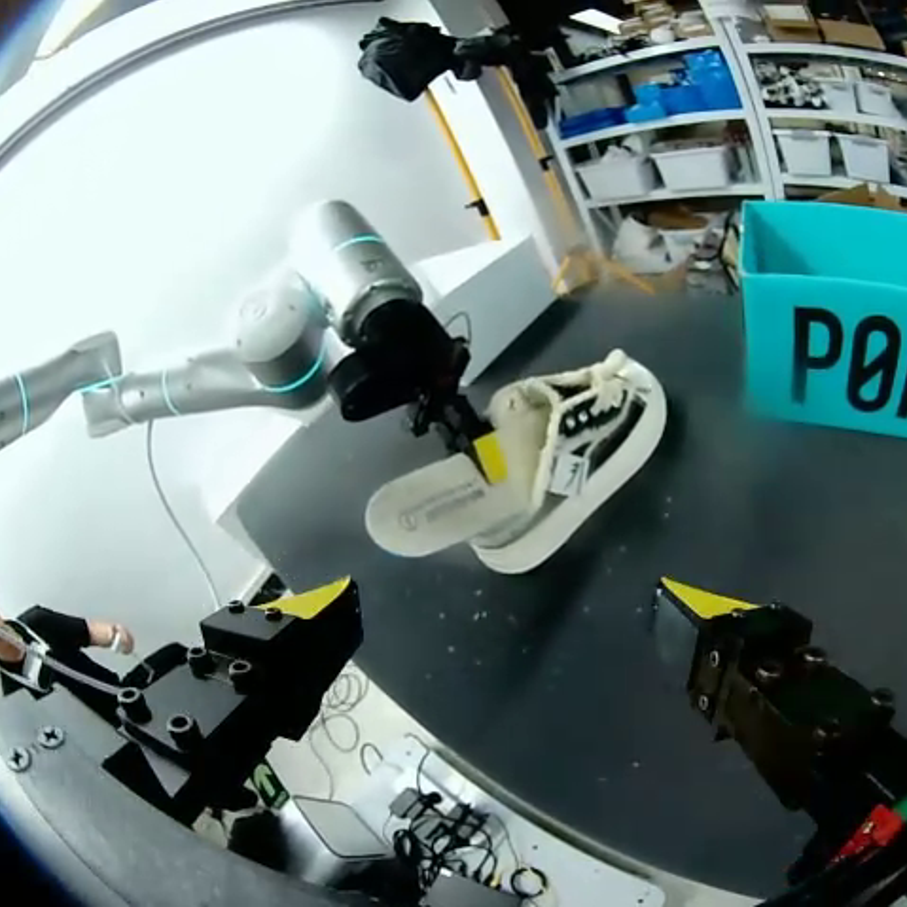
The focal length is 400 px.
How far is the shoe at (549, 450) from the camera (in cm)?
35.8
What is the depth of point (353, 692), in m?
1.086
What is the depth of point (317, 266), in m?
0.346
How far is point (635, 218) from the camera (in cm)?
219.6
